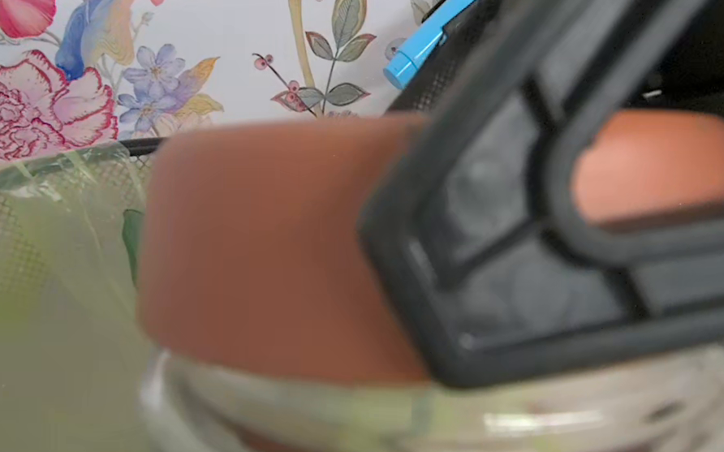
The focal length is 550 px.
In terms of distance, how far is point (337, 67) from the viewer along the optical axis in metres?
0.62

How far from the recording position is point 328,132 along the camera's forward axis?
0.187 feet

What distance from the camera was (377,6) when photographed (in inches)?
23.70

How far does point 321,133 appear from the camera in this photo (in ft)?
0.19

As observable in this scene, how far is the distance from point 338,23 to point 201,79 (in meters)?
0.15

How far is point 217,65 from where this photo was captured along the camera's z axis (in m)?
0.55

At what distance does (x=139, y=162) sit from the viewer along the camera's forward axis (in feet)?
0.88

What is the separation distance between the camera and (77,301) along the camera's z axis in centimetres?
28.4

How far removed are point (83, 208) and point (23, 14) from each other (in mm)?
262

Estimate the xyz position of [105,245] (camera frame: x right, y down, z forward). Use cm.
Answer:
(-11.5, 0.7, 27.5)

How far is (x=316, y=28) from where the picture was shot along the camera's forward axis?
57.9 cm

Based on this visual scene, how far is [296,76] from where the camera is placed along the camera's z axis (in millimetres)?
599

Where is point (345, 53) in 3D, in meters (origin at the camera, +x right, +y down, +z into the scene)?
(-0.016, -0.184, 0.616)

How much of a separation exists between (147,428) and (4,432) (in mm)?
256

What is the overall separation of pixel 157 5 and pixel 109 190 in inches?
11.11

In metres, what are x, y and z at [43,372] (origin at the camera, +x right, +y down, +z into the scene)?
(-0.146, 0.062, 0.292)
